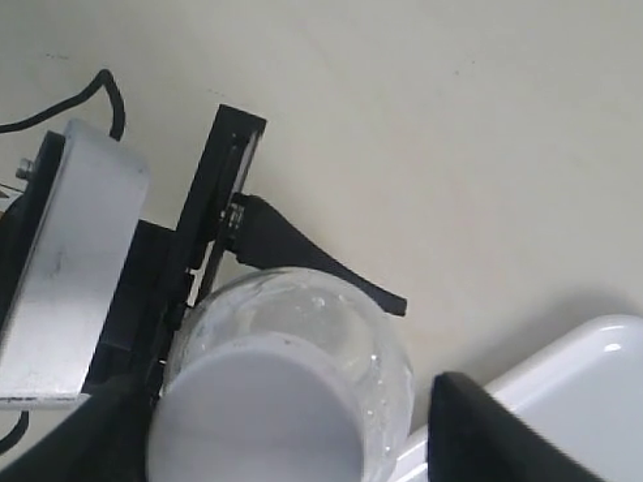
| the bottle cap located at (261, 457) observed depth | 10 centimeters. |
